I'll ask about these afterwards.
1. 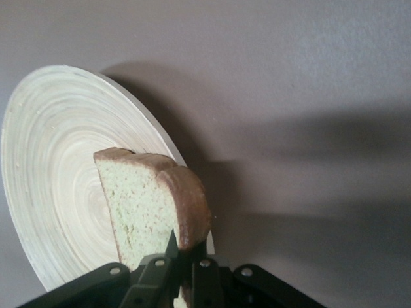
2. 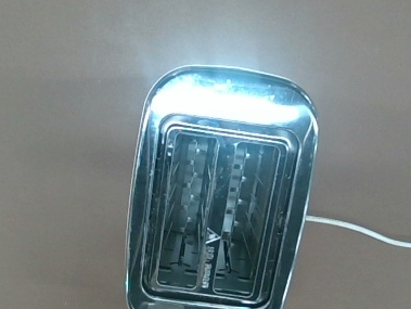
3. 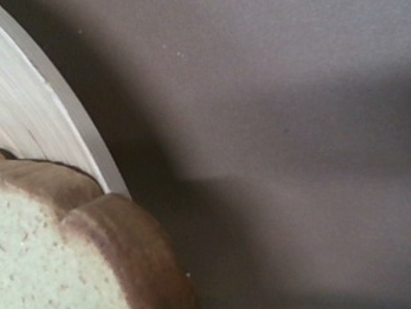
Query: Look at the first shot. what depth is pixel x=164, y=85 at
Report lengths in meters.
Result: Around 0.213 m
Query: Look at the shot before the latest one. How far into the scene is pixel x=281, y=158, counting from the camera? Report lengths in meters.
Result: Around 0.361 m
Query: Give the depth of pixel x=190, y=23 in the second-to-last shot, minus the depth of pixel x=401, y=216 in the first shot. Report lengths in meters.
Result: 0.378 m
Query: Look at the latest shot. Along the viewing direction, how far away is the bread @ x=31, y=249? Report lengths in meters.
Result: Around 0.160 m
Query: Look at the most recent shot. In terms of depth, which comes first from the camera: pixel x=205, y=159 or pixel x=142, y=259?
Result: Pixel x=142, y=259
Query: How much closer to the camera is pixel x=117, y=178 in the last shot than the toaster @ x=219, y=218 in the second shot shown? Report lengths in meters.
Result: 0.206 m
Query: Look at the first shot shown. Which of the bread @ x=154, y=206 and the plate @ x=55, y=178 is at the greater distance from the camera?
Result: The plate
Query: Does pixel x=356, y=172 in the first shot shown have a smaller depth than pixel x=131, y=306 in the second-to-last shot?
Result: Yep
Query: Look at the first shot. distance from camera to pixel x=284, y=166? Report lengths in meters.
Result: Around 0.175 m
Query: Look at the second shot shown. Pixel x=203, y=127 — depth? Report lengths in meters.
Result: Around 0.355 m
